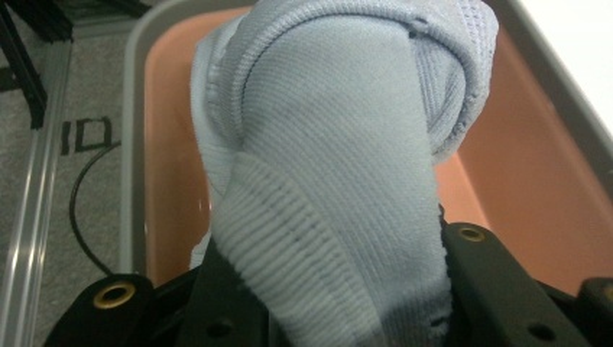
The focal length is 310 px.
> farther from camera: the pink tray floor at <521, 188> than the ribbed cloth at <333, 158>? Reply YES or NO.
YES
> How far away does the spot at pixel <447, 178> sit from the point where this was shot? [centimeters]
approximately 21.3 centimeters
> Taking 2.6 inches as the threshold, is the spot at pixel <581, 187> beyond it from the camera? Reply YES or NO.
YES
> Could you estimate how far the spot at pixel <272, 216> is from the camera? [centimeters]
approximately 6.4 centimeters
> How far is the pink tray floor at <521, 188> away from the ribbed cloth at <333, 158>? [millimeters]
approximately 153 millimeters
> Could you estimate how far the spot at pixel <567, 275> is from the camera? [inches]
approximately 6.0 inches
